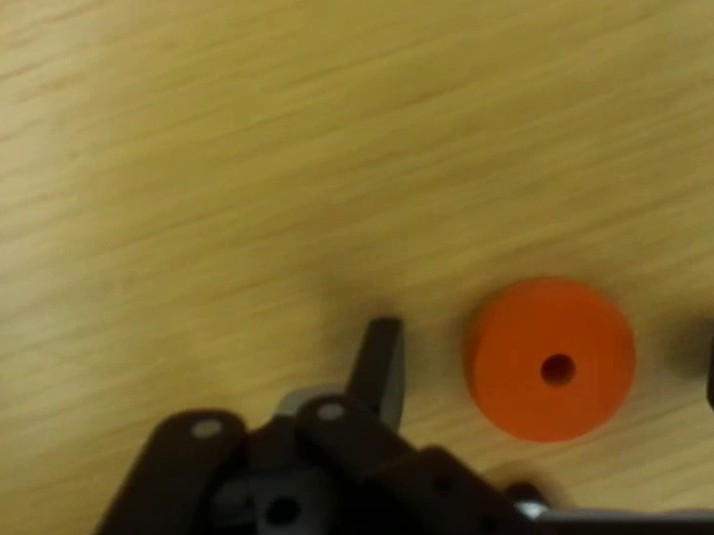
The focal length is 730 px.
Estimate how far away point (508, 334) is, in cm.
15.3
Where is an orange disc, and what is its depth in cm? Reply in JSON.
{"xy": [548, 339], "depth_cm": 15.4}
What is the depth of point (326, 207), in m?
0.15
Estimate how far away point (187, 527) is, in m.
0.09
